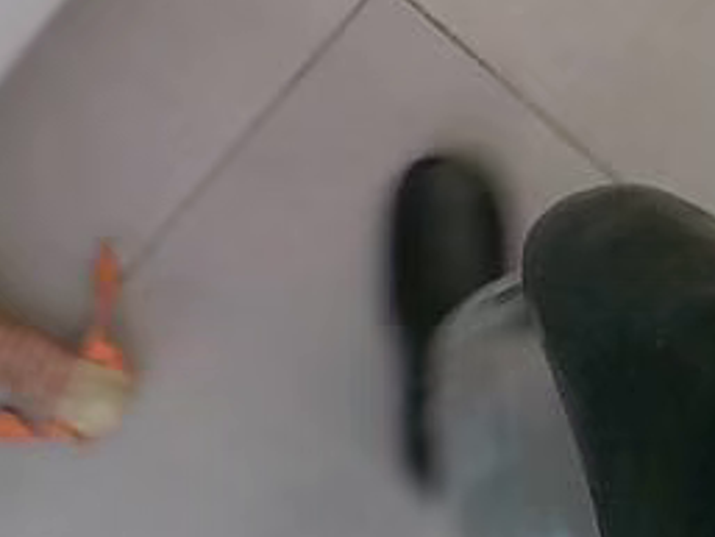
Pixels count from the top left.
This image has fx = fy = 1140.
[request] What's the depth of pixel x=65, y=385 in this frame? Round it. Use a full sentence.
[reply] From where the picture was taken, pixel x=65, y=385 is about 62 centimeters away.
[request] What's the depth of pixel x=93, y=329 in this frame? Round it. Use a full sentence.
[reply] From where the picture was taken, pixel x=93, y=329 is about 64 centimeters away.
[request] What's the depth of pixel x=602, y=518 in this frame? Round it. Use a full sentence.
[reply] From where the picture was taken, pixel x=602, y=518 is about 9 centimeters away.
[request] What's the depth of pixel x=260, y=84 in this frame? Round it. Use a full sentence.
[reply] From where the picture was taken, pixel x=260, y=84 is about 63 centimeters away.
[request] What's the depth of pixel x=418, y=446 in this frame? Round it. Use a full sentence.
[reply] From where the picture was taken, pixel x=418, y=446 is about 64 centimeters away.
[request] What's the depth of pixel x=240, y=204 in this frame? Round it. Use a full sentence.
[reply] From where the picture was taken, pixel x=240, y=204 is about 64 centimeters away.
